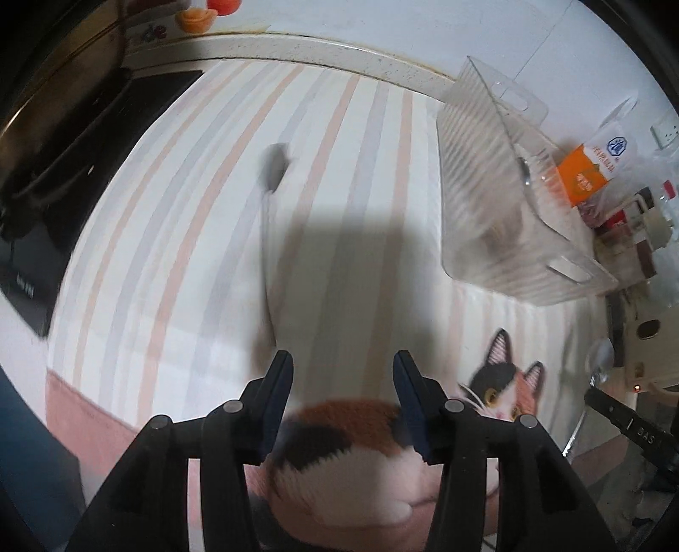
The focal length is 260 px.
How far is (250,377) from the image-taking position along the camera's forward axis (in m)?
0.165

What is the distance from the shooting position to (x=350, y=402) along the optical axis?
0.562 feet

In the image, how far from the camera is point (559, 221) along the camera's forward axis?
0.283 meters

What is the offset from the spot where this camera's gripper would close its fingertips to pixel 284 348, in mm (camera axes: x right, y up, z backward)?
(-39, -7, -44)

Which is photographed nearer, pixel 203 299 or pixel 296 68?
pixel 203 299

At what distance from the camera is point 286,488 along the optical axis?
5.69 inches

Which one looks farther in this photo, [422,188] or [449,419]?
[422,188]

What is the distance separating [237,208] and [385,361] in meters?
0.169

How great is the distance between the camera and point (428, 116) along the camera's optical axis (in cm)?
28.0

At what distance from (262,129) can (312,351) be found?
222mm

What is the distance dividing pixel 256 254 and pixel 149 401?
14.4 cm

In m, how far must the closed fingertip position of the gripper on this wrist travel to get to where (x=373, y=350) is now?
0.060

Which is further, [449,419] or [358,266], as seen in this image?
[358,266]

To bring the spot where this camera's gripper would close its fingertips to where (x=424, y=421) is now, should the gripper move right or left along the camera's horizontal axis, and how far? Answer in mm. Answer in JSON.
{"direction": "right", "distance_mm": 27}

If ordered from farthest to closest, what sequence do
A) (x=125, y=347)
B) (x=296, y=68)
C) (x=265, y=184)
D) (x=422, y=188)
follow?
(x=296, y=68)
(x=422, y=188)
(x=265, y=184)
(x=125, y=347)

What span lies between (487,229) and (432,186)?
0.365 ft

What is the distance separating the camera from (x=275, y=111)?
23.6 cm

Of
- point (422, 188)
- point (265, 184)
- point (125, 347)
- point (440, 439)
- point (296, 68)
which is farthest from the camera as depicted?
point (296, 68)

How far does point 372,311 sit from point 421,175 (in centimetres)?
15.4

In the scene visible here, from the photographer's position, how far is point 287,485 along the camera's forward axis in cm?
14.5

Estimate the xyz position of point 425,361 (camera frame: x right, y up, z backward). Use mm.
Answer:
(65, -57, -189)

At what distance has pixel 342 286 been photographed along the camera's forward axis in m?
0.194

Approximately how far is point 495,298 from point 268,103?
0.323 meters

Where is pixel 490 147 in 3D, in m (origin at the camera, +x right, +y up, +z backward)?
(0.111, 0.104, -0.149)

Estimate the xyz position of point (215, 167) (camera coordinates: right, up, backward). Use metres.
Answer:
(-0.116, 0.113, -0.204)

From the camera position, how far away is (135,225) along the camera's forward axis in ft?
0.577

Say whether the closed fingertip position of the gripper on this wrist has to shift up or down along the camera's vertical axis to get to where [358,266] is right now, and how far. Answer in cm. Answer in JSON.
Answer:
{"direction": "up", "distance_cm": 5.2}
